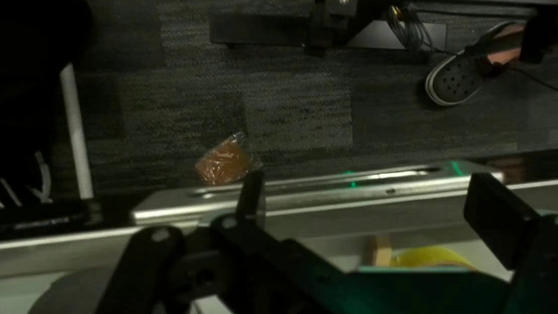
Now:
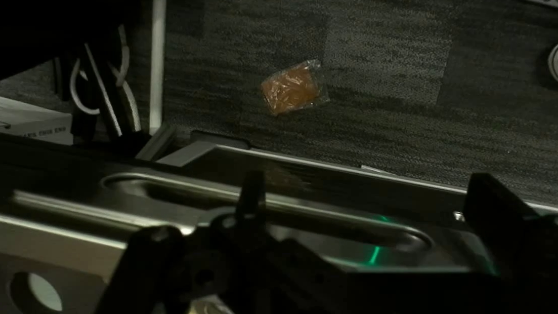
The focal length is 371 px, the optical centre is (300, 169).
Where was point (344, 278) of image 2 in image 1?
on the gripper
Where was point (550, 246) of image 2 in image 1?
on the gripper
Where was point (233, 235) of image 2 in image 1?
on the gripper
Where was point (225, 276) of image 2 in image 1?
on the gripper
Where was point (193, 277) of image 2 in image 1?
on the gripper
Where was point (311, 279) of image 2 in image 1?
on the gripper
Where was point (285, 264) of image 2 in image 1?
on the gripper
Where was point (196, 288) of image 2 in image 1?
on the gripper
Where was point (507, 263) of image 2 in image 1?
on the gripper
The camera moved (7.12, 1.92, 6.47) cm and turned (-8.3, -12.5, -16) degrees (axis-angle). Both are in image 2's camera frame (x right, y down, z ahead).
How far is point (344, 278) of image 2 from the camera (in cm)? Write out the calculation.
Same point in image 1: it moves with the camera, so can't triangulate
Depth by eye ≈ 8.3 cm
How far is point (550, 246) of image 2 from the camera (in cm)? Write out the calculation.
Same point in image 1: it moves with the camera, so can't triangulate
Depth by eye ≈ 9.7 cm
